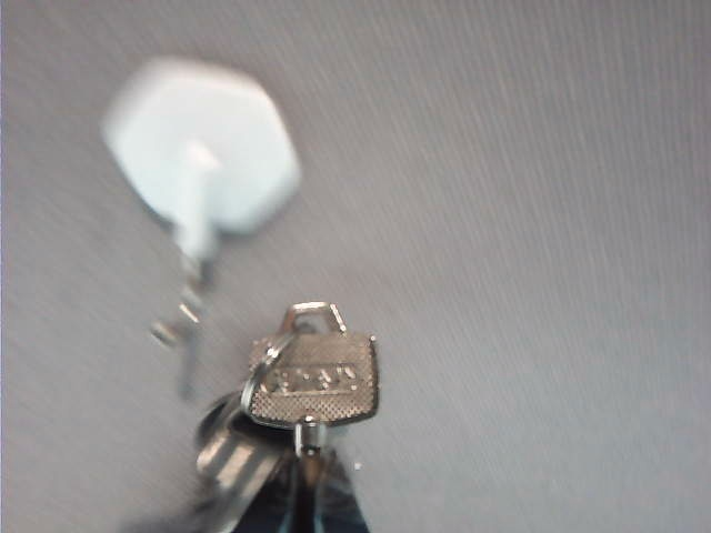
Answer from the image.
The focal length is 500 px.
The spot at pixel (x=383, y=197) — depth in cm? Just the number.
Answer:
10
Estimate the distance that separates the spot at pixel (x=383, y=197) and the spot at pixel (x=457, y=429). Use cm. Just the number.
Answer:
8
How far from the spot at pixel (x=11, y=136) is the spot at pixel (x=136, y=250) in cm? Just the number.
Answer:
3
